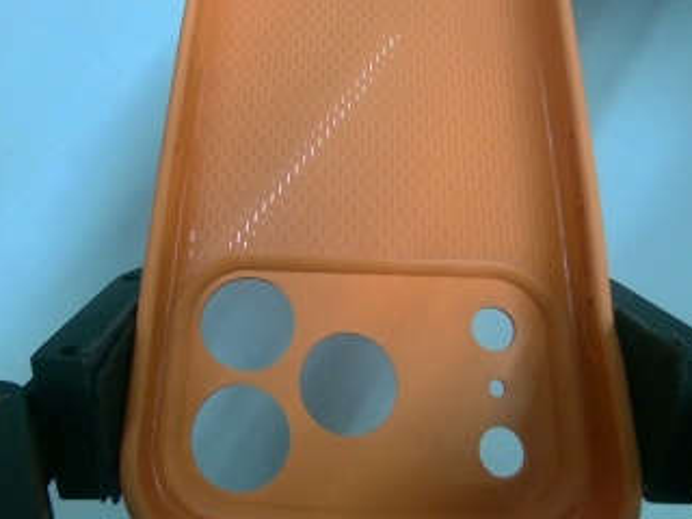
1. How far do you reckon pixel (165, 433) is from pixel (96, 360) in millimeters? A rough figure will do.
Approx. 18 millimeters.
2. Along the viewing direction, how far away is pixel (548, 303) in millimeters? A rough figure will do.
Approx. 75 millimeters.
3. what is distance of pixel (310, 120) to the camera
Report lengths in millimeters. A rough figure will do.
Approx. 83 millimeters.
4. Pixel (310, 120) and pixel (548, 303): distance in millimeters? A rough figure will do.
Approx. 50 millimeters.
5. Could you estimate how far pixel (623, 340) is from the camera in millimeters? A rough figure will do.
Approx. 68 millimeters.
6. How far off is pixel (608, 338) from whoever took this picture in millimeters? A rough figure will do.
Approx. 69 millimeters.
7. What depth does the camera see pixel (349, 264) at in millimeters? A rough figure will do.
Approx. 76 millimeters.
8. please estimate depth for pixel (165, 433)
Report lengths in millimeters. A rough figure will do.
Approx. 69 millimeters.
